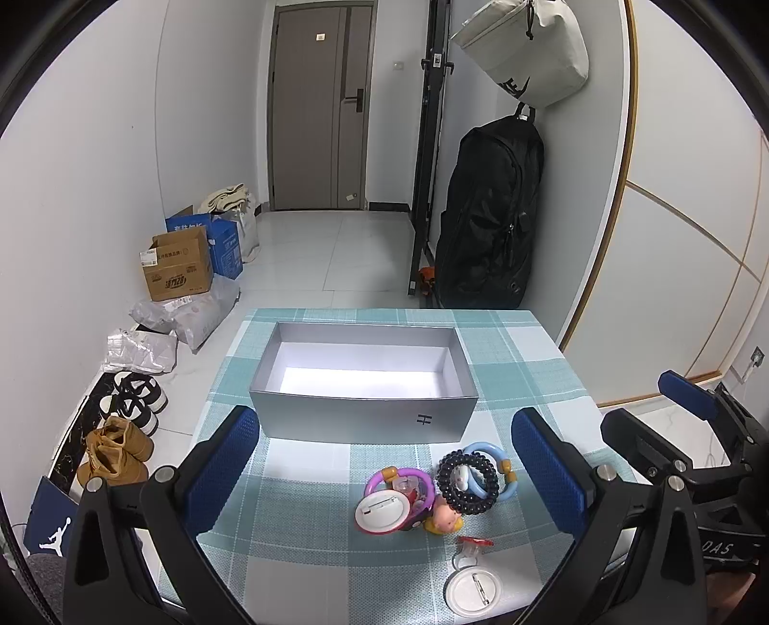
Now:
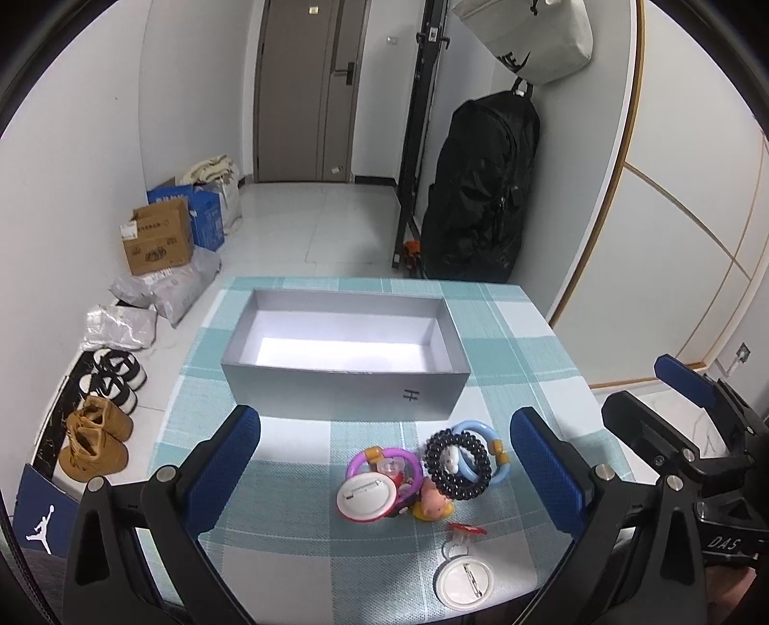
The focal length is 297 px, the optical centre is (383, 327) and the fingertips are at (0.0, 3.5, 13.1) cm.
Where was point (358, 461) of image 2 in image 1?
[376, 480]
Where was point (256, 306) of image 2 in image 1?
[280, 338]
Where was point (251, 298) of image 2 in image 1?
[275, 331]
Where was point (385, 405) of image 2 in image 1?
[401, 429]
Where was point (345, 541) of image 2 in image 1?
[362, 552]
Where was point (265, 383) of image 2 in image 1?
[289, 410]
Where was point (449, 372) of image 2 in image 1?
[460, 397]
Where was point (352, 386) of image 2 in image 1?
[370, 412]
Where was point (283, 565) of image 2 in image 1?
[303, 574]
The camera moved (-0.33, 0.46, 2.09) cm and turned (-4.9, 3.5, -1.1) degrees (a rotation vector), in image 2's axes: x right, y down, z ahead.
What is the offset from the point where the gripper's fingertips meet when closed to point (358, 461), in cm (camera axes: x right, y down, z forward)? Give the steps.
Same point in image 1: (376, 480)
Lens distortion: too large to triangulate
Estimated depth: about 19.7 cm
Right of the camera: about -1.8 cm
Down from the camera: about 9.6 cm
Offset = (right, down, depth) - fingertips = (-1.8, 9.6, 19.7) - (0.0, 3.5, 13.1) = (-1.8, 6.1, 6.6) cm
Between the fingers? no
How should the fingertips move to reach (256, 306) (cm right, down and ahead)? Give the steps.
Same point in image 1: (280, 338)
Lens distortion: small
Without the rotation = (280, 338) rotated by (4.9, -3.5, 1.1) degrees = (259, 310)
Disparity in y = 310 - 306 = 4 px, too small to triangulate
Estimated depth: about 26.3 cm
Right of the camera: about -12.0 cm
Down from the camera: about -2.0 cm
Offset = (right, down, depth) - fingertips = (-12.0, -2.0, 26.3) - (0.0, 3.5, 13.1) = (-12.0, -5.5, 13.2) cm
Between the fingers? no
